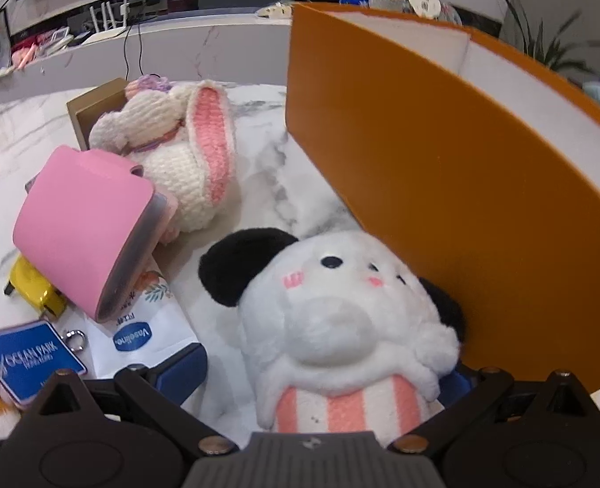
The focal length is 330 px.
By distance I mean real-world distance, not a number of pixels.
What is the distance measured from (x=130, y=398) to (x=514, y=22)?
184.2cm

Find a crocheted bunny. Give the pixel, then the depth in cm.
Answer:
(178, 158), 18.3 cm

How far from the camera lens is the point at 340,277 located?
0.331ft

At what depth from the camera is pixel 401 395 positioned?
82 mm

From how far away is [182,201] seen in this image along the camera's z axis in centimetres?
18.3

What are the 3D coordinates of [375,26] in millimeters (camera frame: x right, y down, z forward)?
(67, -205, 257)

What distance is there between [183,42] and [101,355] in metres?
1.34

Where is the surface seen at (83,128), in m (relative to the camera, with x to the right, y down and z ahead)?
(-0.191, -0.105, 0.235)

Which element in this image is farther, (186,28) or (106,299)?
(186,28)

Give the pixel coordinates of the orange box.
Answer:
(453, 192)

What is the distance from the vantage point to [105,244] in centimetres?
14.4

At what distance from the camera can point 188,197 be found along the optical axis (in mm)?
183

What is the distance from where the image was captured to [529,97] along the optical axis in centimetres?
23.3

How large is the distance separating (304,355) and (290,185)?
0.16 metres

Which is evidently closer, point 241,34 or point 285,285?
point 285,285

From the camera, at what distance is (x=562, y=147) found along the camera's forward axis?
219 millimetres

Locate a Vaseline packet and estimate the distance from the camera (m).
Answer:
(142,330), 0.146 m

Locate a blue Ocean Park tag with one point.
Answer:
(27,361)

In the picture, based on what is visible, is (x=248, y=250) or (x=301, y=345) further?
(x=248, y=250)

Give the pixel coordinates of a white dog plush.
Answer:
(342, 321)

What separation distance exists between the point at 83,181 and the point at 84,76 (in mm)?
1521

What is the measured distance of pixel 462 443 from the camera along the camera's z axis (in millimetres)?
51
